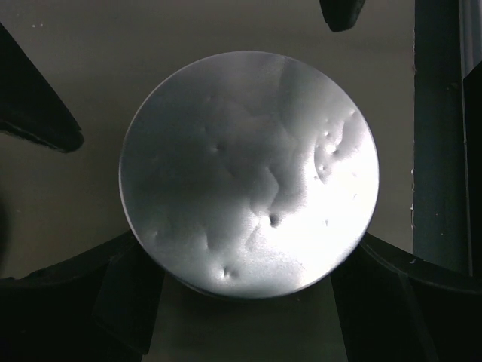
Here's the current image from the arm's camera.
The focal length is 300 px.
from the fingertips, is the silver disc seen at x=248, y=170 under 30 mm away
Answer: Nope
